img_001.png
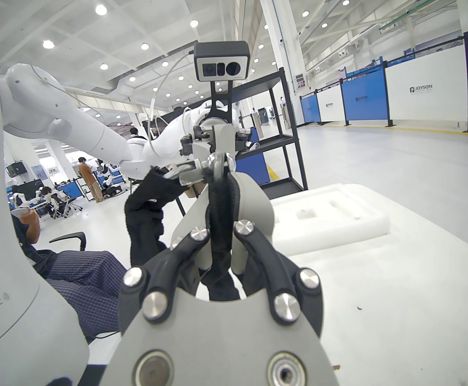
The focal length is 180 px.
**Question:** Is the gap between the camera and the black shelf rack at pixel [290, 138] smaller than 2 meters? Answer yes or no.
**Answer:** Yes

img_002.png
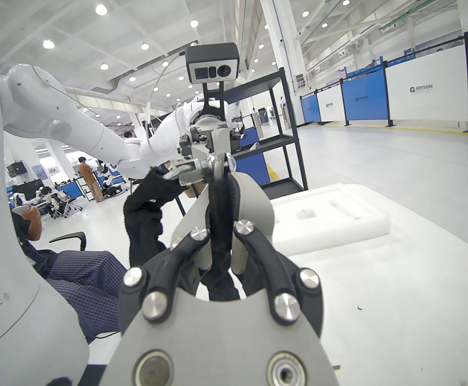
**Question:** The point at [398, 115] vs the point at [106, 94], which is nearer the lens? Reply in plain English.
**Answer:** Of the point at [398, 115] and the point at [106, 94], the one in front from the camera's view is the point at [398, 115].

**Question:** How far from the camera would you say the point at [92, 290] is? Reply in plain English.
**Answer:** In camera coordinates, the point at [92, 290] has a depth of 0.75 meters.

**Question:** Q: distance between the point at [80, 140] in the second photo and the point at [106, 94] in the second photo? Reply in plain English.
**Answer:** The distance separating the point at [80, 140] in the second photo and the point at [106, 94] in the second photo is roughly 7.56 meters.

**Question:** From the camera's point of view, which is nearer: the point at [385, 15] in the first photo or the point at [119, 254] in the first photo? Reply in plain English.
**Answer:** In the comparison between the point at [385, 15] in the first photo and the point at [119, 254] in the first photo, the closer to the camera is the point at [119, 254] in the first photo.

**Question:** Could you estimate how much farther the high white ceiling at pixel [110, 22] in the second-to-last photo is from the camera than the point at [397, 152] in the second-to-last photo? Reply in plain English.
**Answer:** Measured from the camera, the high white ceiling at pixel [110, 22] in the second-to-last photo sits behind the point at [397, 152] in the second-to-last photo by 1.83 meters.

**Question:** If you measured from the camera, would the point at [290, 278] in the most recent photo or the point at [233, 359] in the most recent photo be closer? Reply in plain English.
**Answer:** Of the two, the point at [290, 278] in the most recent photo and the point at [233, 359] in the most recent photo, the one nearest the camera is the point at [233, 359] in the most recent photo.

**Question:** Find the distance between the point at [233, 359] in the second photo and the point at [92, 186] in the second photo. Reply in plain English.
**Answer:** The point at [92, 186] in the second photo lies at a distance from the point at [233, 359] in the second photo of about 6.28 meters.

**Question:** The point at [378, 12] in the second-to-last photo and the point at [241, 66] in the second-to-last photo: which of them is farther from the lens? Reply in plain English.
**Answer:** Out of the point at [378, 12] in the second-to-last photo and the point at [241, 66] in the second-to-last photo, the one further from the camera is the point at [378, 12] in the second-to-last photo.

